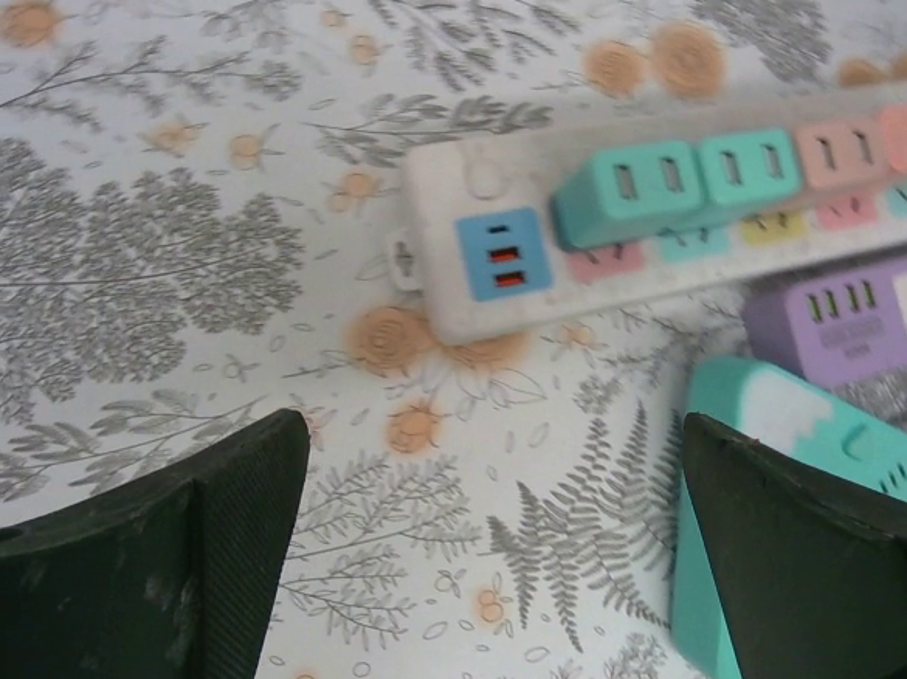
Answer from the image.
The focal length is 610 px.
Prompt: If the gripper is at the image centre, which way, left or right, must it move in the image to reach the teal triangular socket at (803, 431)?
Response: right

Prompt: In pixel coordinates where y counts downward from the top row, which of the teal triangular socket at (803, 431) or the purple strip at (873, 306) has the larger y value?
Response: the teal triangular socket

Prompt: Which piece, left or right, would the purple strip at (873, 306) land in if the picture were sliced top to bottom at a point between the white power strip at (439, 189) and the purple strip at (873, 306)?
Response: right

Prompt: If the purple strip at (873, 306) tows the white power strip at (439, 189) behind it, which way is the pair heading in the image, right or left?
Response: right

